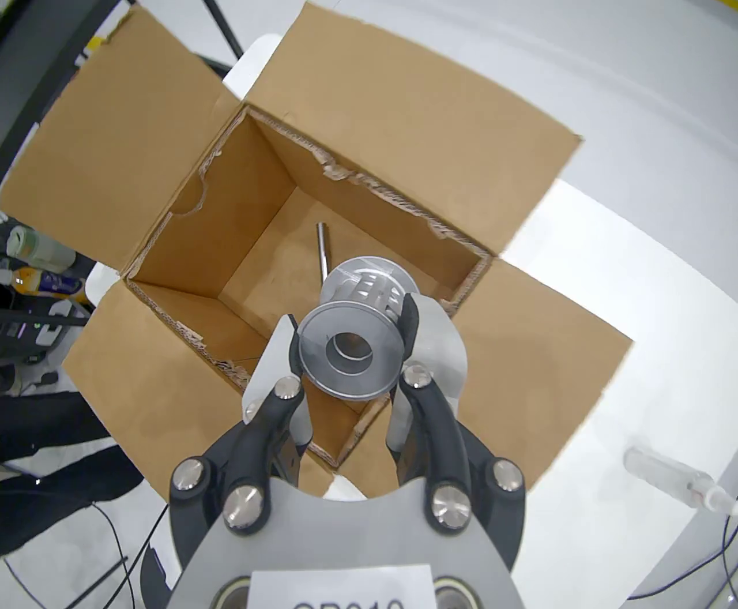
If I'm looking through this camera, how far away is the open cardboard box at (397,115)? Estimated at 256 mm.
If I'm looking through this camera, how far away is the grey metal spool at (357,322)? Estimated at 113 mm.
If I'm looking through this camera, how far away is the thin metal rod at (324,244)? Estimated at 408 mm.
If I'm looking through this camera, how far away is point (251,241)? Estimated at 430 mm.
